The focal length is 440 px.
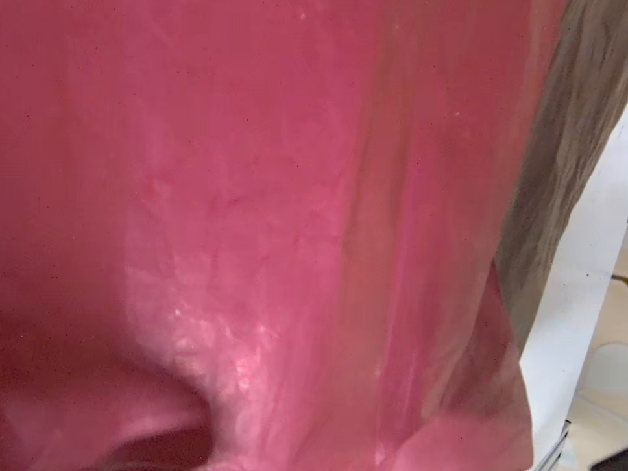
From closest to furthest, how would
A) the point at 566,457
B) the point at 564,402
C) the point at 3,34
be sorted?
the point at 3,34 → the point at 564,402 → the point at 566,457

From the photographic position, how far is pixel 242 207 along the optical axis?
8.4 centimetres

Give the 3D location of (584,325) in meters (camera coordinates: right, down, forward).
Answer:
(0.261, 0.089, 0.513)

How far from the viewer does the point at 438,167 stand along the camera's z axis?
0.457ft

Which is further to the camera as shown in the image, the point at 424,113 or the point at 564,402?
the point at 564,402

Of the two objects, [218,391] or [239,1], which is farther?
[218,391]

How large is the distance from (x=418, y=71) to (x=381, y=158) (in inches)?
0.92

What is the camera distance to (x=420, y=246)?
142 millimetres

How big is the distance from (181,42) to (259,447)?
0.096 meters

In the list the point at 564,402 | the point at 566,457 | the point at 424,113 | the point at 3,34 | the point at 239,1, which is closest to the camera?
the point at 3,34

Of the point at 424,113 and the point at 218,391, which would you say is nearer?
the point at 218,391

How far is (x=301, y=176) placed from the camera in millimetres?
93

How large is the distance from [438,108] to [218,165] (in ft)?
0.251

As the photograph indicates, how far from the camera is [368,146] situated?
10.9cm

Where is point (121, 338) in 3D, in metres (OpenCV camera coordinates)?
(-0.037, 0.019, 0.077)

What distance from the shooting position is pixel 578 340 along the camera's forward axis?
1.657ft

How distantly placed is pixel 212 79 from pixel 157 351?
5.0 centimetres

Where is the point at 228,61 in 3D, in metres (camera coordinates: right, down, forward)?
(-0.015, -0.027, 0.073)

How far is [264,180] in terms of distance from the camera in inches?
3.39

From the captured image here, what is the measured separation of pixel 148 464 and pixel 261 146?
0.226 feet

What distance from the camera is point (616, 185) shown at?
17.57 inches

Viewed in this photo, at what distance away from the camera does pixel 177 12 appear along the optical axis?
64 millimetres

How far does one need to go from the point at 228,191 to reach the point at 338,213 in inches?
1.31
